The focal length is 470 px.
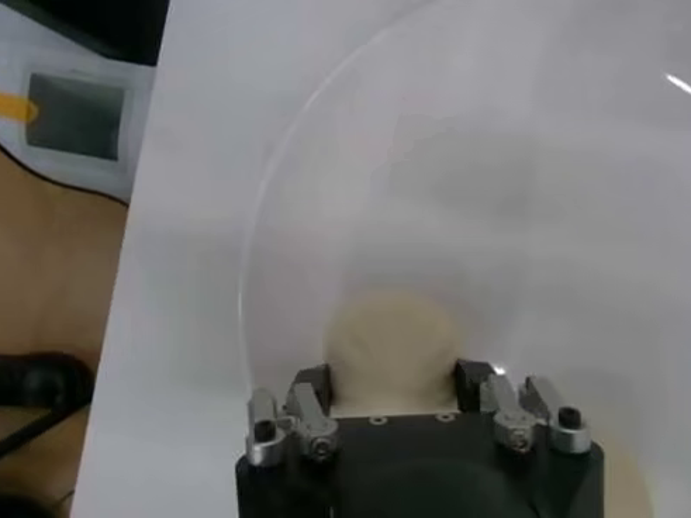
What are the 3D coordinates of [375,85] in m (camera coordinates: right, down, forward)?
(0.015, -0.085, 0.228)

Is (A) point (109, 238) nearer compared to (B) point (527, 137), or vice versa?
(B) point (527, 137)

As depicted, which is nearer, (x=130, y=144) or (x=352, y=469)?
(x=352, y=469)

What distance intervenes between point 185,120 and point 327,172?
0.09 meters

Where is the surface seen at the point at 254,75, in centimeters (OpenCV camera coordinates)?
(-4.9, -9.8, 25.3)

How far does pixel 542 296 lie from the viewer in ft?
0.77

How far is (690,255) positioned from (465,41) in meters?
0.16

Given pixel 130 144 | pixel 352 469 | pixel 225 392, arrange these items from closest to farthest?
pixel 352 469 < pixel 225 392 < pixel 130 144

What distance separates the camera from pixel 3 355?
1.01 metres

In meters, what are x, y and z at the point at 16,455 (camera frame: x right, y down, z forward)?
(-0.719, 0.430, 1.039)

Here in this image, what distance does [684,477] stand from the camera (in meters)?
0.22

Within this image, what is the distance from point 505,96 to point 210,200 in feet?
0.53

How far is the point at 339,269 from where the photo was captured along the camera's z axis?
23.8 cm

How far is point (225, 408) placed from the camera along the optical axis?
24.5 cm

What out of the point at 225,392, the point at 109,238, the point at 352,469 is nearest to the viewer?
the point at 352,469

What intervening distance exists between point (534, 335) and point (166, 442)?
0.657 ft

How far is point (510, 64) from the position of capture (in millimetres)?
230

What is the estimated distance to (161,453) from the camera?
0.807ft

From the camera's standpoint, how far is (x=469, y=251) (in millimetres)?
238

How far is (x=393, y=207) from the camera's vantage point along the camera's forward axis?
9.39 inches

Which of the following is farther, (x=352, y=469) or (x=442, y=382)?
(x=442, y=382)

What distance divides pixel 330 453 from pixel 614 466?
164 millimetres

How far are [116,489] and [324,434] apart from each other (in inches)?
6.56
